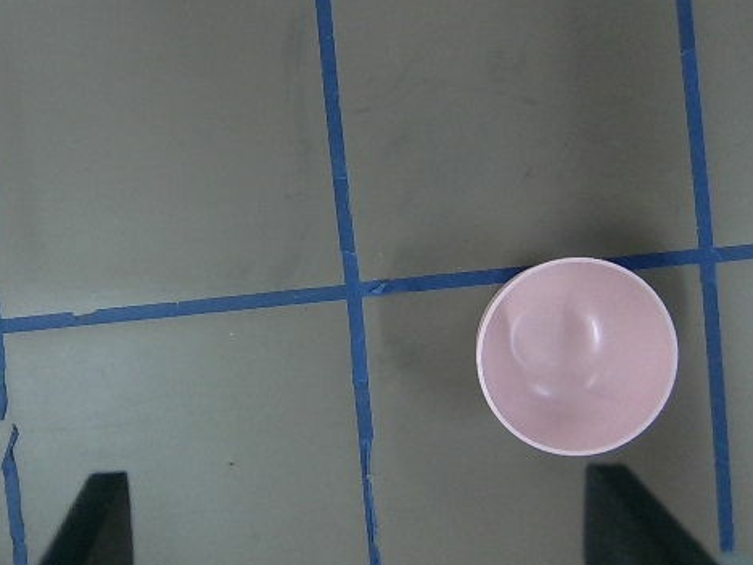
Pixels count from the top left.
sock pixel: No sock visible.
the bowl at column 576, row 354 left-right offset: Right by 17.0 centimeters.
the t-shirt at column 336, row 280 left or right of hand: Not in the image.
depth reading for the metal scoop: Not in frame.
